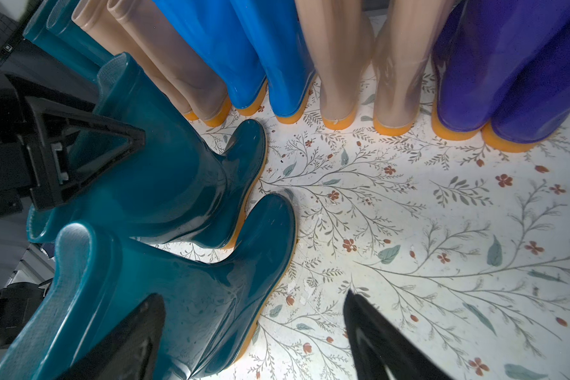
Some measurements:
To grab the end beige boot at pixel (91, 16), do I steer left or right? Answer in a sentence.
With respect to the fingers, the end beige boot at pixel (91, 16) is located on the left.
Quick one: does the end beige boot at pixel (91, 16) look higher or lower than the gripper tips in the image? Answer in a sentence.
The end beige boot at pixel (91, 16) is higher in the image.
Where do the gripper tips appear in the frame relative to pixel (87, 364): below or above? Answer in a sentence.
The gripper tips appear above pixel (87, 364) in the frame.
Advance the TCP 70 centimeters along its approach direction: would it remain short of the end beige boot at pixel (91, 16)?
nope
